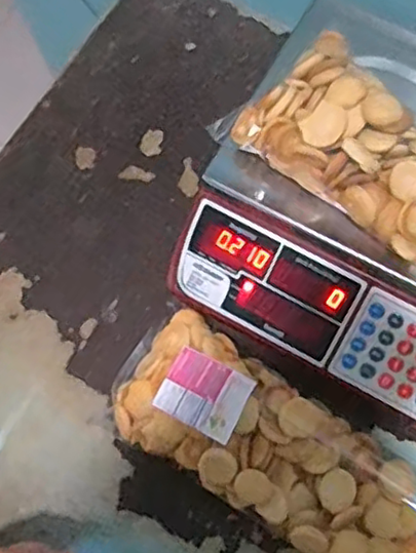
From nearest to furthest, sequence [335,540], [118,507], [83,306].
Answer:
1. [335,540]
2. [118,507]
3. [83,306]

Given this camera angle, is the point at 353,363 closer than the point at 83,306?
Yes

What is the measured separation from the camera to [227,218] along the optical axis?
0.59 metres

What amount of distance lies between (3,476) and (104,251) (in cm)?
22.8

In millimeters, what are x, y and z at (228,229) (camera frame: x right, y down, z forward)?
(18, -42, 593)

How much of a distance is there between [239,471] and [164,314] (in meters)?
0.17

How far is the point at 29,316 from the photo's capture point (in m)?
0.66

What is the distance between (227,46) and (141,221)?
0.740 feet

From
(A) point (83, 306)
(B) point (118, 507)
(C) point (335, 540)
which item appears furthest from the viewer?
(A) point (83, 306)

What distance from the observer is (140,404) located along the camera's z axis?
0.58 m

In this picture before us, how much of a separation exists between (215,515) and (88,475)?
0.387 feet

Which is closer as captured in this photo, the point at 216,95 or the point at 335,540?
the point at 335,540

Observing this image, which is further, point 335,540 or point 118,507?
point 118,507

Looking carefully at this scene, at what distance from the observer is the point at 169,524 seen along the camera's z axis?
592 mm

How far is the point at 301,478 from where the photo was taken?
55.4 centimetres

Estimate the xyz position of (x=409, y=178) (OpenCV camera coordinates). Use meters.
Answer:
(0.152, -0.074, 0.495)

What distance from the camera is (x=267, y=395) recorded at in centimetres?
56.4

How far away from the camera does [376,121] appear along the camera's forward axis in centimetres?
49.8

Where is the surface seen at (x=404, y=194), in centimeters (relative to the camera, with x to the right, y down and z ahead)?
(14.9, -6.2, 49.8)

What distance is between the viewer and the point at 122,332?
645 millimetres

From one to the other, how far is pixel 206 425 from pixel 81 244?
237 mm

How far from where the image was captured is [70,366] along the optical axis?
0.64 metres

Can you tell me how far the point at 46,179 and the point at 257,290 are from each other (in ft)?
0.86
